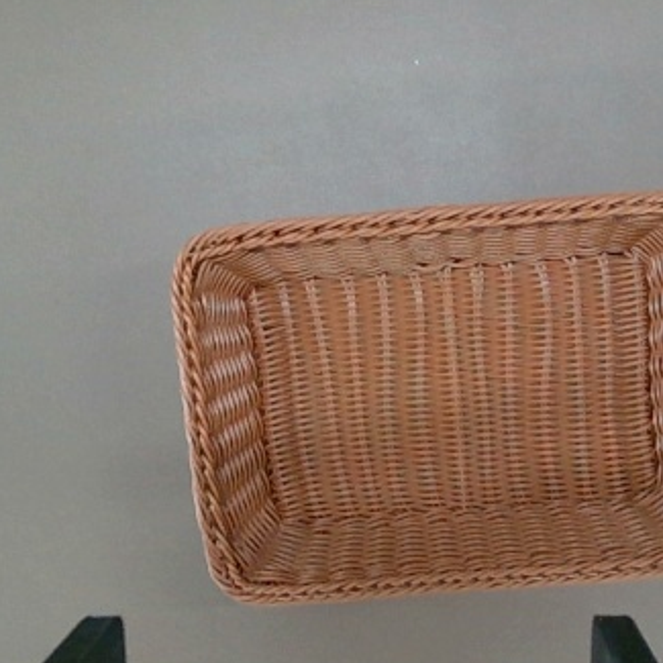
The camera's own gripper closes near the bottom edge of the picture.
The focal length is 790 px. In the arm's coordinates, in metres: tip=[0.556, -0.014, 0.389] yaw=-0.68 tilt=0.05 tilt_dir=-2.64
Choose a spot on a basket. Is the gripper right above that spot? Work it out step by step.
Basket: at (441, 398)
Going straight down, the gripper lands at: (406, 350)
Offset right in the image ≈ 0.025 m
Offset up in the image ≈ -0.034 m
Image right, in the arm's axes = (cos(yaw), sin(yaw)) = (cos(-0.68), sin(-0.68)) = (0.778, -0.629)
Image up, in the arm's axes = (-sin(yaw), cos(yaw)) = (0.629, 0.778)
Move = offset right × image right + offset up × image up = 0.025 × (0.778, -0.629) + (-0.034) × (0.629, 0.778) = (-0.002, -0.042) m
Target = tip + move = (0.556, -0.014) + (-0.002, -0.042) = (0.554, -0.056) m
Length of the move = √((-0.002)² + (-0.042)²) = 0.042 m
Lined up (within 0.02 m)? 0.042 ≥ 0.02, so no
